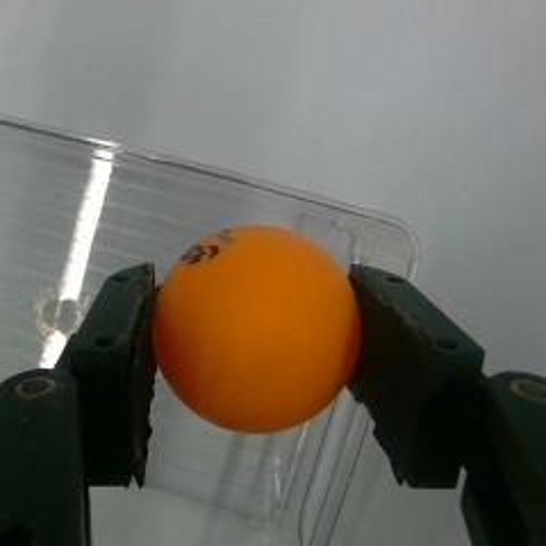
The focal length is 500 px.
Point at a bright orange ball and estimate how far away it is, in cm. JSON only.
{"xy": [253, 312], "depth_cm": 7.4}
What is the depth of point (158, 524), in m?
0.249
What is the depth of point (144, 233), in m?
0.229
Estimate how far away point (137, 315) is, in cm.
7.8
